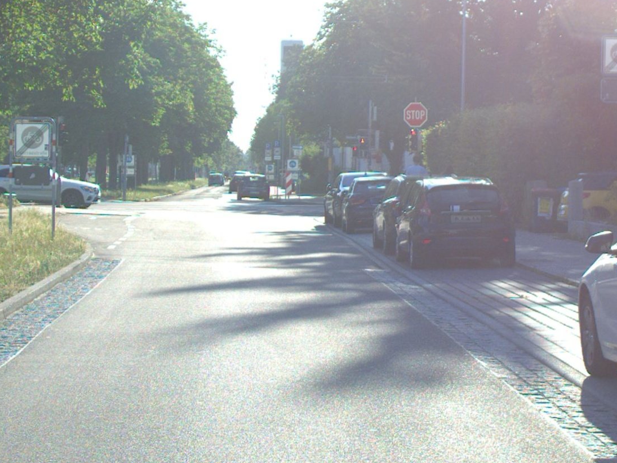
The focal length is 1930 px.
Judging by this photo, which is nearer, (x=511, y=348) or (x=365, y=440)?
(x=365, y=440)

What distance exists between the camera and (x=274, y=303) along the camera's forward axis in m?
21.1

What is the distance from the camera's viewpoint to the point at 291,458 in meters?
10.1

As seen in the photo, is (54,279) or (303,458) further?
(54,279)

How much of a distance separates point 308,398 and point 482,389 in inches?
57.0

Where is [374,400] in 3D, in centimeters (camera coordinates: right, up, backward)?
(43, -109, -1255)

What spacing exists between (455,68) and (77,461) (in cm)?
5588

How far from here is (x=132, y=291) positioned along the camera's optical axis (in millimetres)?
22451

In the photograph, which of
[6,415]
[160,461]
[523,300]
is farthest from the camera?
[523,300]

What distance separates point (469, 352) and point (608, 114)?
32240 millimetres

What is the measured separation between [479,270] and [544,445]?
18444 millimetres

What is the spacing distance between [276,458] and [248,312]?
9.82m

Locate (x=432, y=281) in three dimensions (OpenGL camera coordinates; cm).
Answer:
(172, -69, -2687)

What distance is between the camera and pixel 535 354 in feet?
53.8

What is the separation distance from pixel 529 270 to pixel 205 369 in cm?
1566

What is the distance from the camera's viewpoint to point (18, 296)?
20271mm

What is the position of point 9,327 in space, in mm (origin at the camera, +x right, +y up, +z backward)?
(-2741, -877, -17671)

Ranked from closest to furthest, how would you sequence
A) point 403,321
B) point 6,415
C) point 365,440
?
1. point 365,440
2. point 6,415
3. point 403,321

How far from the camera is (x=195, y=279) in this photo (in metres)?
25.0

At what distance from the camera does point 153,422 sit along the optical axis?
11.4 metres

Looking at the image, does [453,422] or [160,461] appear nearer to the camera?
[160,461]

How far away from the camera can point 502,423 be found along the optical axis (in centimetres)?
1179

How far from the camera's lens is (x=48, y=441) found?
10.6 metres
